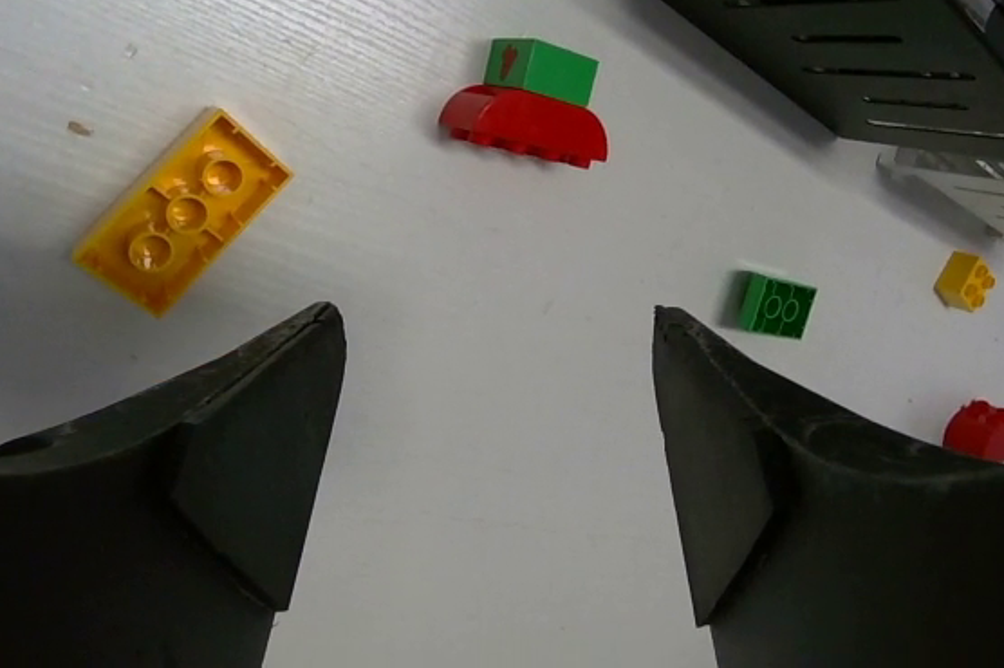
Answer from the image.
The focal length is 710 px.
If I put my fingers on the right side of the yellow lego at pixel (215, 179), from the camera's view, are they between the yellow lego at pixel (215, 179) and the red lego at pixel (531, 125)?
[A] yes [B] no
=> [A]
If the yellow lego at pixel (215, 179) were turned to face the red lego at pixel (531, 125), would it be facing to the left or right in the photo?
[A] left [B] right
=> [B]
